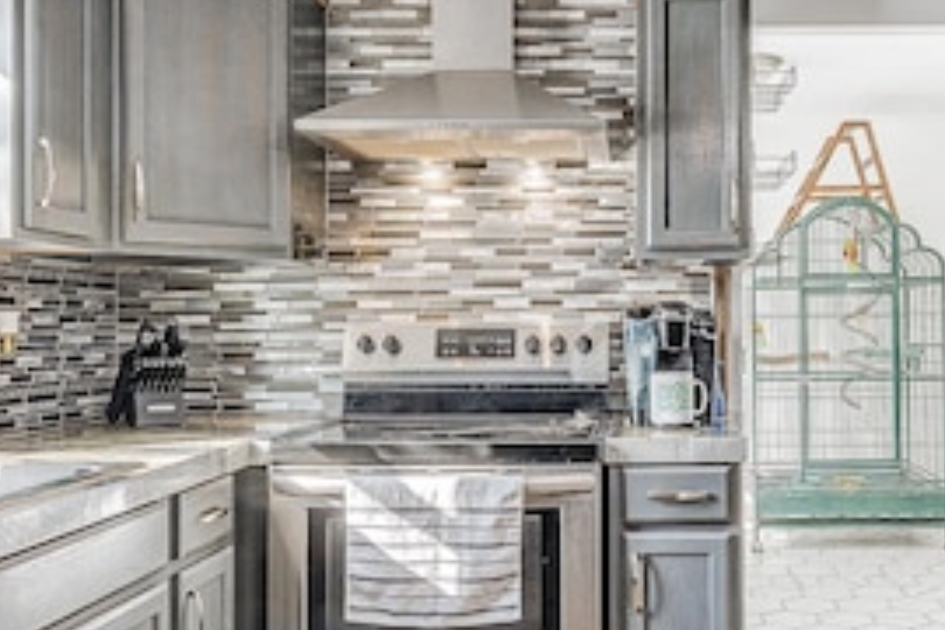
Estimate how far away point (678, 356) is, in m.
3.066
